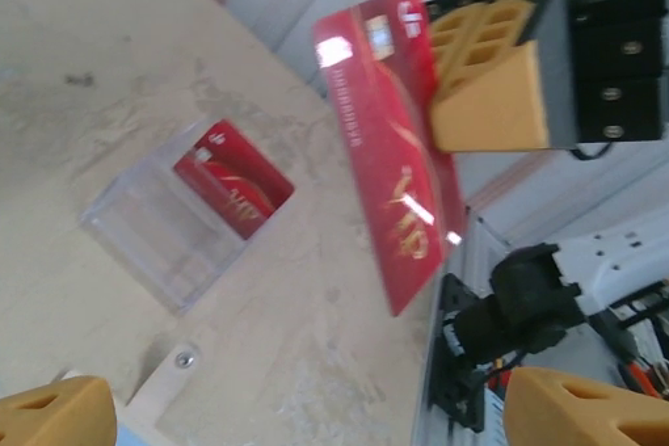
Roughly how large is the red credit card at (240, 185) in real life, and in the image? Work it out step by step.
Real span ≈ 8.4 cm
Opposite edges: (197, 142), (270, 214)
Span in pixels = √((270 − 197)² + (214 − 142)²) = 103 px
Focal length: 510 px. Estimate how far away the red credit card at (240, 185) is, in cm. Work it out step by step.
Depth = focal length × real span ÷ span in pixels = 510 × 8.4 ÷ 103 = 41.6 cm
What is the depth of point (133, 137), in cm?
46.2
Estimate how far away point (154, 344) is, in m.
0.356
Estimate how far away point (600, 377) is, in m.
0.771
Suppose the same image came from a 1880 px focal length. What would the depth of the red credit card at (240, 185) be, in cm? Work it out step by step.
Depth = focal length × real span ÷ span in pixels = 1880 × 8.4 ÷ 103 = 153.3 cm
